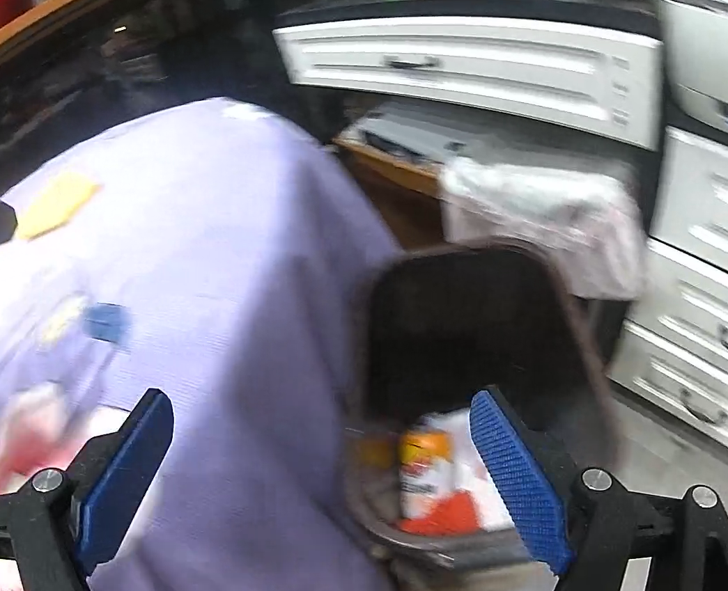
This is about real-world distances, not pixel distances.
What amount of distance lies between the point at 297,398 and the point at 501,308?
318mm

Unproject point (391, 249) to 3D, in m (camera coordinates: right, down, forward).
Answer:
(0.031, -0.051, 0.477)

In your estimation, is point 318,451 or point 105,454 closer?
point 105,454

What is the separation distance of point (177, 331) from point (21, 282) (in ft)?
0.743

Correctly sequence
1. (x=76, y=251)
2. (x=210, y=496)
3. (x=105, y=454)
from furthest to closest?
(x=76, y=251), (x=210, y=496), (x=105, y=454)

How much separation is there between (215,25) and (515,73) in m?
1.383

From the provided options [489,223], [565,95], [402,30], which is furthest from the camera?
[489,223]

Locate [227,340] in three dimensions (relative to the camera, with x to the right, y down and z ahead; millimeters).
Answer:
(-61, 21, 184)

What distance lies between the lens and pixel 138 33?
1.825 metres

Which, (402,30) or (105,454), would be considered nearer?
(105,454)

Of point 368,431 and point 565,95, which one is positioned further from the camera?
point 565,95

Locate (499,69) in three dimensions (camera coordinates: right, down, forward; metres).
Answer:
(0.200, -0.318, 0.529)

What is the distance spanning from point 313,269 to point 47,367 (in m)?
0.175

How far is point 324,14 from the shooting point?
2.309 feet

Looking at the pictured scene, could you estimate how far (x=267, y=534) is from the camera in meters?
0.184

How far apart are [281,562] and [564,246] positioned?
584mm

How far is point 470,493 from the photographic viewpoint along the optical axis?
445 millimetres

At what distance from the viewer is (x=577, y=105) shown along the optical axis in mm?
480

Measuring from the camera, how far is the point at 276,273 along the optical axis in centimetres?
21.8

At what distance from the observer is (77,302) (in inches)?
9.28

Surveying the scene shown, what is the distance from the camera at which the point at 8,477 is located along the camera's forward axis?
0.145 metres

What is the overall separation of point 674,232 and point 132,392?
63.9cm

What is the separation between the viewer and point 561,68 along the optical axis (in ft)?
1.502
